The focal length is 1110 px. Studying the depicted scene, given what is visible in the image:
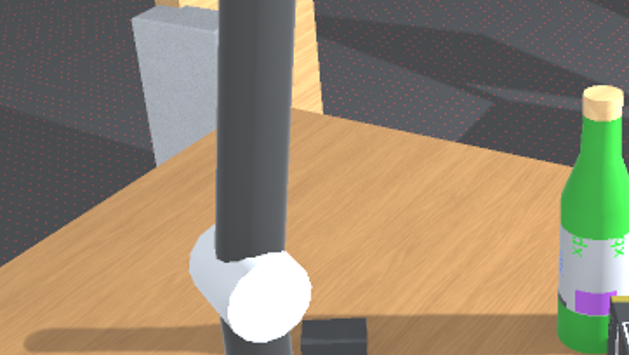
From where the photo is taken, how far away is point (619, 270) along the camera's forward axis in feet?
2.998

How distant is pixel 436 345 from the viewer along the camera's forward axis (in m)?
0.980

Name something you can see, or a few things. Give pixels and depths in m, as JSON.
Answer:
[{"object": "bottle", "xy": [595, 227], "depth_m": 0.892}, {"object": "block", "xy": [334, 340], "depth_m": 0.963}]

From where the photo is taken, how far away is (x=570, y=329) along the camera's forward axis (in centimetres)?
95.1

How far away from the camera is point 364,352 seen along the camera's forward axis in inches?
37.91
